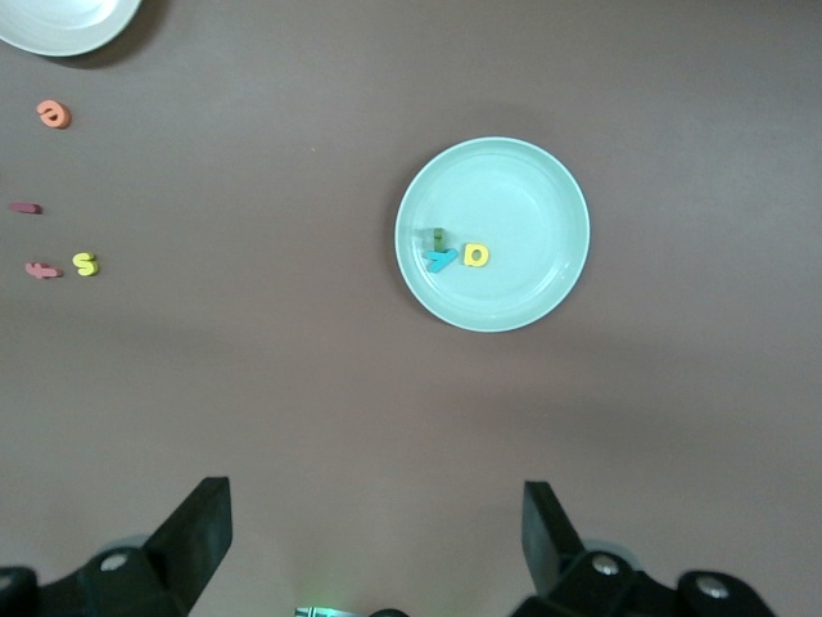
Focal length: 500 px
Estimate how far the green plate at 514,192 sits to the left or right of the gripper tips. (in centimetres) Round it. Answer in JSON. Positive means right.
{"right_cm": 12}
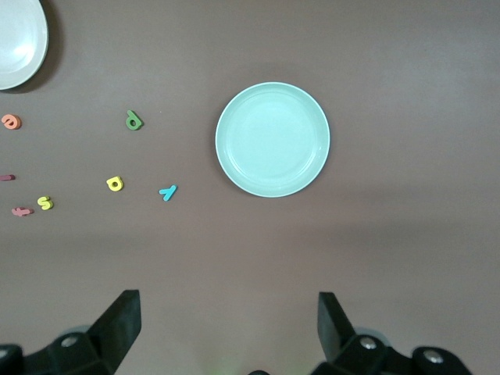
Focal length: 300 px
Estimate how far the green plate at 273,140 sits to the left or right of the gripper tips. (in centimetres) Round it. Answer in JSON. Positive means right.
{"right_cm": 5}
